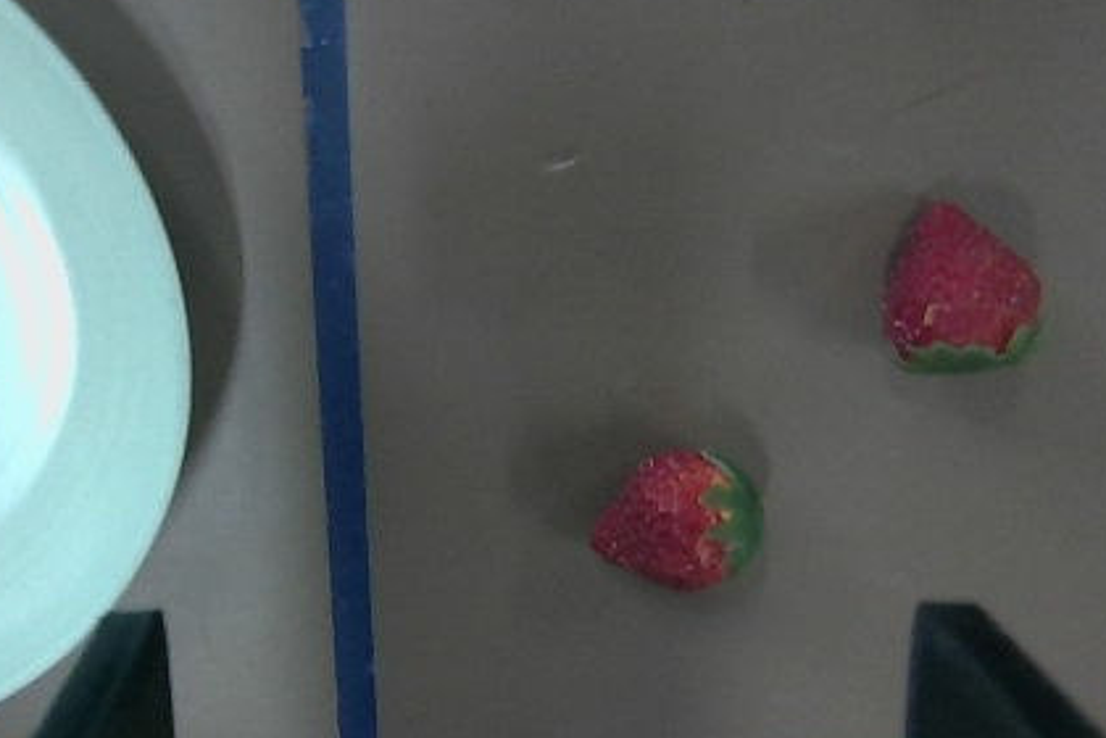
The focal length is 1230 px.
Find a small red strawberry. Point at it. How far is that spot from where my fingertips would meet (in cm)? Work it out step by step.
Where the fingertips would meet: at (535, 635), depth ≈ 15.9 cm
Small red strawberry: at (680, 525), depth ≈ 26.7 cm
Ahead = object depth - fingertip depth = 26.7 - 15.9 = 10.8 cm
Right of the fingertips ≈ 3.9 cm
Down from the fingertips ≈ 0.2 cm
Distance = √(ahead² + right² + down²) = √(10.8² + 3.9² + 0.2²) = 11.5 cm
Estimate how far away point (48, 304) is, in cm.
27.2
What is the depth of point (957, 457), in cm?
29.1
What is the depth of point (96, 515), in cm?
27.7
